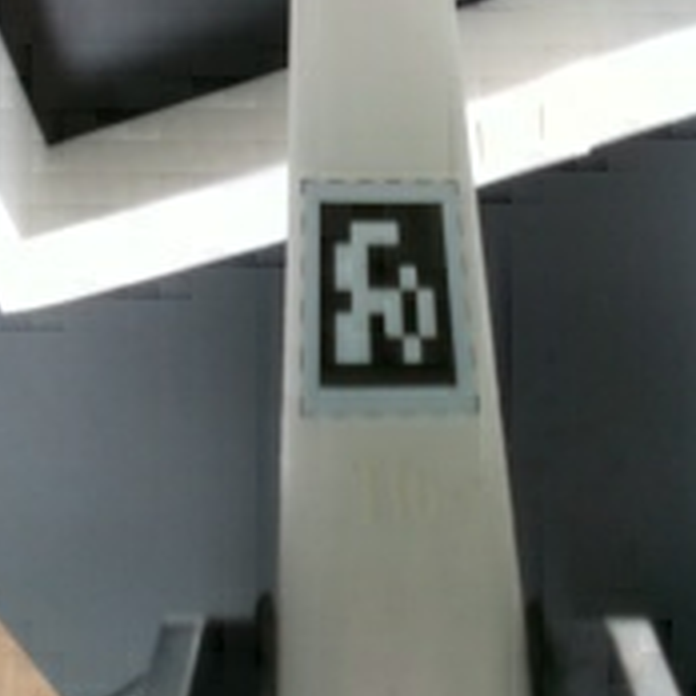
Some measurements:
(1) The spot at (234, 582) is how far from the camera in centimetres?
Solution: 41.1 cm or so.
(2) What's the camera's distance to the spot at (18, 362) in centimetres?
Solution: 31.7 cm.
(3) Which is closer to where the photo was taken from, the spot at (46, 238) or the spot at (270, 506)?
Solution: The spot at (46, 238).
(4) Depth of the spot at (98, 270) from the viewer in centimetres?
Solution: It's roughly 24.1 cm from the lens.
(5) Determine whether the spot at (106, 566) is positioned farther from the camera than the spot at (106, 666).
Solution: No
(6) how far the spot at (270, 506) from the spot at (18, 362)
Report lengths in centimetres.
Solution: Approximately 13.8 cm.
